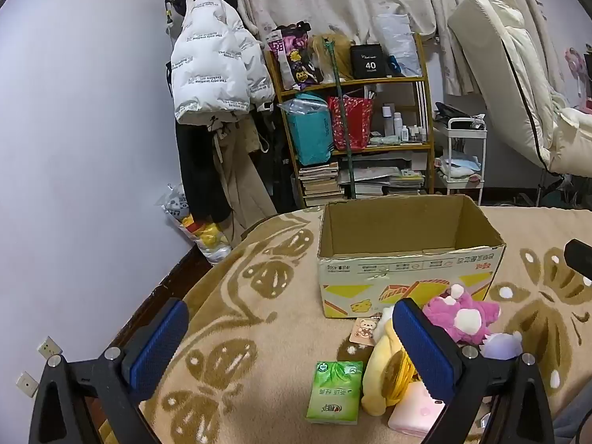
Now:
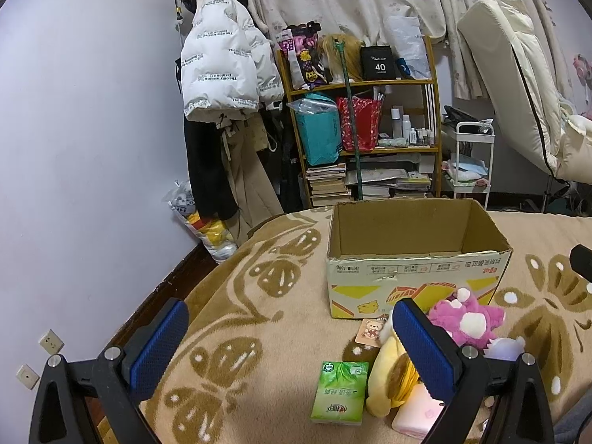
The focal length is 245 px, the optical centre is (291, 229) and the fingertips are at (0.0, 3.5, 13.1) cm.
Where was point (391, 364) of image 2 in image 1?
[385, 363]
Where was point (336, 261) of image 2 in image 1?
[326, 261]
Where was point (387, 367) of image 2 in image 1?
[381, 366]
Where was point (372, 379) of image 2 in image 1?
[367, 378]
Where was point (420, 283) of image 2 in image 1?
[412, 280]
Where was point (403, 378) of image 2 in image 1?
[397, 377]
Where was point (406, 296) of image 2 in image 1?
[400, 294]
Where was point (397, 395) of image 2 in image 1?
[392, 394]
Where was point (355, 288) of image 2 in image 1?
[347, 287]
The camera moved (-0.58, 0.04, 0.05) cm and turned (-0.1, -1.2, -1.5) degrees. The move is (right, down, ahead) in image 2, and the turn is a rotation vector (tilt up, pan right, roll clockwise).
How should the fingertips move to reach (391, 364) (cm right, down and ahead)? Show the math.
Match in image 1: (385, 363)
Lens distortion: too large to triangulate
Depth by eye ≈ 19.8 cm
Right of the camera ≈ 9.8 cm
Down from the camera ≈ 13.2 cm
Offset = (right, down, depth) - fingertips = (9.8, 13.2, 19.8) - (0.0, 3.5, 13.1) = (9.8, 9.7, 6.7) cm
Would the fingertips close on that exact spot? no
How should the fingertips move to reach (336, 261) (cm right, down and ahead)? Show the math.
Match in image 1: (326, 261)
Lens distortion: small
Without the rotation = (326, 261) rotated by (0.1, 1.2, 1.5) degrees = (330, 262)
Disparity in x = 330 - 336 = -6 px, too small to triangulate
Depth by eye ≈ 26.5 cm
Right of the camera = (x - centre x) · depth / focal length = (336 - 291) · 26.5 / 245 = 4.9 cm
Down from the camera = (y - centre y) · depth / focal length = (261 - 229) · 26.5 / 245 = 3.5 cm
Offset = (right, down, depth) - fingertips = (4.9, 3.5, 26.5) - (0.0, 3.5, 13.1) = (4.9, 0.0, 13.4) cm
Would the fingertips close on that exact spot? no
